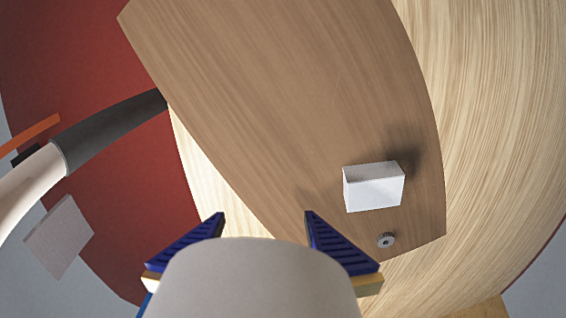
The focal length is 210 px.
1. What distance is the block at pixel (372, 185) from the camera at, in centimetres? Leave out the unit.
19.6
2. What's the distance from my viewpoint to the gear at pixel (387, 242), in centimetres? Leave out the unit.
27.3
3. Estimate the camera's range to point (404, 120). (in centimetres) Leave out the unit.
19.2
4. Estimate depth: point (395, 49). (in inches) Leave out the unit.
6.3
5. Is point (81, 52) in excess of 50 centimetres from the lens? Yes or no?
Yes
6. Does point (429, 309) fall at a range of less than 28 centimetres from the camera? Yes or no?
No
